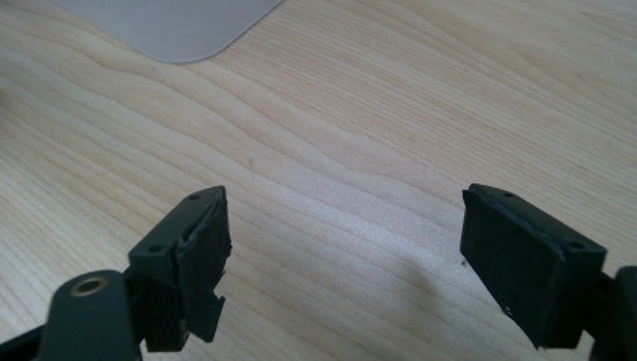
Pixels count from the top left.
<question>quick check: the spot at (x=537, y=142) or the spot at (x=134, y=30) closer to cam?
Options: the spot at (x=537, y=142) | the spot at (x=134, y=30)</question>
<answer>the spot at (x=537, y=142)</answer>
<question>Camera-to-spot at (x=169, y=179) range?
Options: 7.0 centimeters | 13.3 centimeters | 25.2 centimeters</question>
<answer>13.3 centimeters</answer>
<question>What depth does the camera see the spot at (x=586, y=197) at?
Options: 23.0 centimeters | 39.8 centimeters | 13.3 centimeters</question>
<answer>13.3 centimeters</answer>
